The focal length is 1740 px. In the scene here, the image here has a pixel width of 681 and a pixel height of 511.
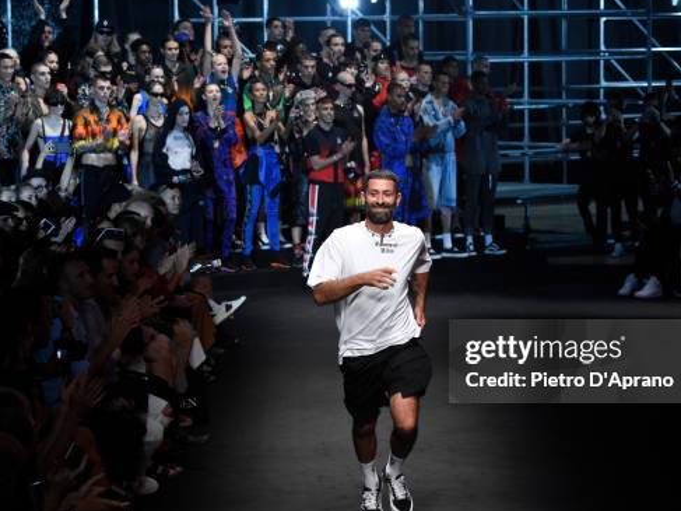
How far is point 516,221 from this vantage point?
76.8ft

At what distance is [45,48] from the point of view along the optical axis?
1774 centimetres

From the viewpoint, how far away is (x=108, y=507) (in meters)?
5.43

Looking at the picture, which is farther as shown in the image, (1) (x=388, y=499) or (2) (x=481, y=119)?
(2) (x=481, y=119)

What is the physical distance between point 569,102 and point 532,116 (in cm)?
349

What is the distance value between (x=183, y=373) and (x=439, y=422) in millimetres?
1865

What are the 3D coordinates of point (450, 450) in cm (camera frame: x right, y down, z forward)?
(64, 112, 1001)

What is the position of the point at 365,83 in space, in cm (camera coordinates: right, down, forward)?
(27, -185, 1874)

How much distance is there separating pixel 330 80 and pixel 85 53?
2.56m

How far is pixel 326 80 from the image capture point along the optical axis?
18.5 metres

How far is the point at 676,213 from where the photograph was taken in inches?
678

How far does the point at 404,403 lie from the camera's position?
27.7 ft

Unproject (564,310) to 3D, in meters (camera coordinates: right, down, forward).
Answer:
(2.04, 0.50, 15.85)

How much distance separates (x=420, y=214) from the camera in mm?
18569

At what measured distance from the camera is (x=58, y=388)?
24.9 feet

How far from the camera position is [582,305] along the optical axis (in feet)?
52.9

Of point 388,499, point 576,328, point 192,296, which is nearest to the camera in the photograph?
point 388,499

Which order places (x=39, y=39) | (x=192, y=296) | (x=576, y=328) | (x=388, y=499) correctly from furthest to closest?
1. (x=39, y=39)
2. (x=576, y=328)
3. (x=192, y=296)
4. (x=388, y=499)

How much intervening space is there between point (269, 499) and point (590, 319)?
6909mm

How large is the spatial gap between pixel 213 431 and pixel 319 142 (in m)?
7.24

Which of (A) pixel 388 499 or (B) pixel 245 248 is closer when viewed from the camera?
(A) pixel 388 499

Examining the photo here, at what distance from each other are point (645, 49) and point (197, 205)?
7.42 metres

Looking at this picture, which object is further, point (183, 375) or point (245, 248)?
point (245, 248)
